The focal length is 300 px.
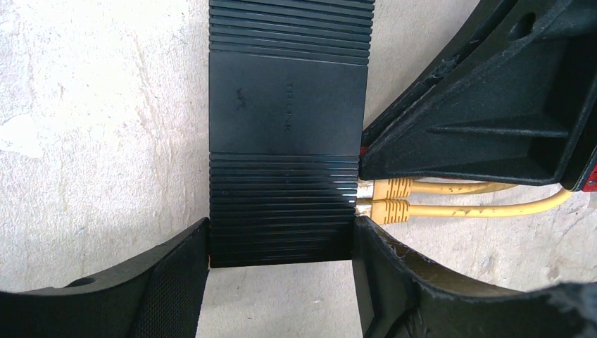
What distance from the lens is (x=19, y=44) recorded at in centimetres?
11.5

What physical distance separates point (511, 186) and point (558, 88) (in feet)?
0.366

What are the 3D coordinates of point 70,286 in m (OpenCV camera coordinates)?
(-0.053, 0.026, 0.068)

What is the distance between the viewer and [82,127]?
0.416 ft

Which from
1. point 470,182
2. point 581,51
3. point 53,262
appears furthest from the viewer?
point 470,182

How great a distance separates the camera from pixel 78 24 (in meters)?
0.119

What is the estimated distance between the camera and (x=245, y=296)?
0.166m

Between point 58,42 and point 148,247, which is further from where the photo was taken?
point 148,247

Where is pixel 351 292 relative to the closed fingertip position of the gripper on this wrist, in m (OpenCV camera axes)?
(0.038, 0.051, 0.039)

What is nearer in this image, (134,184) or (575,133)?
(575,133)

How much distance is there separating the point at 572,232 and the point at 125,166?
31.7 centimetres

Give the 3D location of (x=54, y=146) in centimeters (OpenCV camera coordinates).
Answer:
(-10.4, -1.0, 12.5)

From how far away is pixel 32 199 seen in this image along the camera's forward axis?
126 millimetres

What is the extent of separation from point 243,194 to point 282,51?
0.193 ft

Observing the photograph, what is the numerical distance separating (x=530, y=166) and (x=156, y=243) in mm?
173

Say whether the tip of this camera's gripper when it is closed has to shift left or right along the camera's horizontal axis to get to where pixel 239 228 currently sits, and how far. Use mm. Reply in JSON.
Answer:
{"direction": "left", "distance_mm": 19}

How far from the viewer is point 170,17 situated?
12.8cm

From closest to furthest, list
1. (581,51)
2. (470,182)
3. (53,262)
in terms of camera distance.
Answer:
(581,51)
(53,262)
(470,182)

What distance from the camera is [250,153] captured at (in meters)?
0.122

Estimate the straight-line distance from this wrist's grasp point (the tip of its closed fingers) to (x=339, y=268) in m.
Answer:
0.055

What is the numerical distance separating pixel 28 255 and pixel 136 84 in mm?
88

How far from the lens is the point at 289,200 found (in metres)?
0.129

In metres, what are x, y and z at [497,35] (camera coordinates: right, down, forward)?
(0.069, -0.048, 0.106)

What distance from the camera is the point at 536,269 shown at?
0.236 m

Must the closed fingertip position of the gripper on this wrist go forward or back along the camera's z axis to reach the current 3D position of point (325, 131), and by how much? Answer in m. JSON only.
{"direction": "back", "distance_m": 0.021}

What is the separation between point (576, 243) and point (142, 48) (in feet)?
1.094

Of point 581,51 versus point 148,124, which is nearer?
point 581,51
